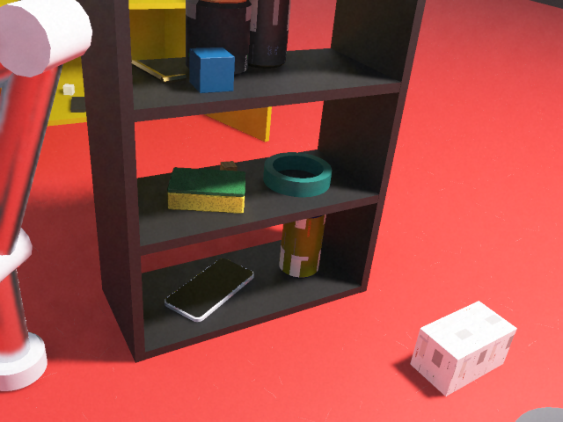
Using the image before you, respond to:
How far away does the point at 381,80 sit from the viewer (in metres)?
0.753

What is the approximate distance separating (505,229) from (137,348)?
0.771 m

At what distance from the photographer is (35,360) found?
70.6 cm

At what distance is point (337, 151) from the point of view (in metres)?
0.913

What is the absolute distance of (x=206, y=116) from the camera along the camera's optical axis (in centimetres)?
154.1

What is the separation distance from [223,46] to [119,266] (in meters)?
0.308

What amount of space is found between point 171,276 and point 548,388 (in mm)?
572

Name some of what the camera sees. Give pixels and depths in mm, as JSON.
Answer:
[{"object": "phone", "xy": [208, 289], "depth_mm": 871}, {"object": "block", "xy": [211, 69], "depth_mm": 640}, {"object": "sponge", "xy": [207, 190], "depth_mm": 740}]

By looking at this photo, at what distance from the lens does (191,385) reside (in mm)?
735

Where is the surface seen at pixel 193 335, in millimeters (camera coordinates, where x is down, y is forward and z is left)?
(174, 795, 122)

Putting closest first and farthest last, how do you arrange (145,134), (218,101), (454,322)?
1. (218,101)
2. (454,322)
3. (145,134)

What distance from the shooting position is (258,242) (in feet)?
3.396

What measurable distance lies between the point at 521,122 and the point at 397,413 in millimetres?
1263

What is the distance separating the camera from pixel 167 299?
0.843 meters

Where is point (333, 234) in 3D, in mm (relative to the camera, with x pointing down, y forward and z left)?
(40, 967, -89)

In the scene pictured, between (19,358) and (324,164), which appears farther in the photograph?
(324,164)

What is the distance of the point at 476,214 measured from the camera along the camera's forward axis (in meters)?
1.198

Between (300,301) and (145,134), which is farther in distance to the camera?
(145,134)
